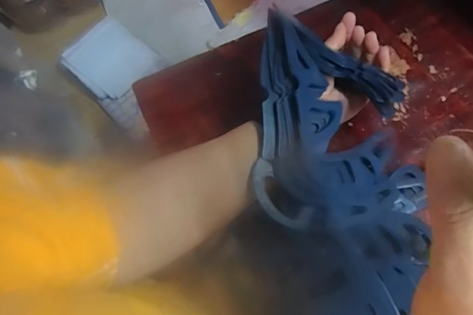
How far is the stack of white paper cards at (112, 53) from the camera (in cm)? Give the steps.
Edge pixels: (84, 85), (139, 39)
Actual size: about 13.2 cm
Apparent size = sqrt((139 - 84)^2 + (85 - 39)^2) = 72 px
Focal length: about 380 px
Depth = focal length * actual size / apparent size = 380 * 13.2 / 72 = 69.7 cm
